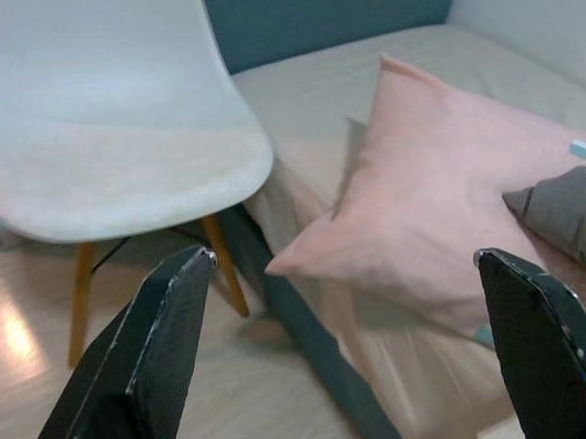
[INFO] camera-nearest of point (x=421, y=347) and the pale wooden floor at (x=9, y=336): point (x=421, y=347)
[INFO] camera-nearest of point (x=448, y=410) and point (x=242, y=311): point (x=448, y=410)
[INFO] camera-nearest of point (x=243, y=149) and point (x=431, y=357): point (x=431, y=357)
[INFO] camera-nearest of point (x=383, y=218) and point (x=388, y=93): point (x=383, y=218)
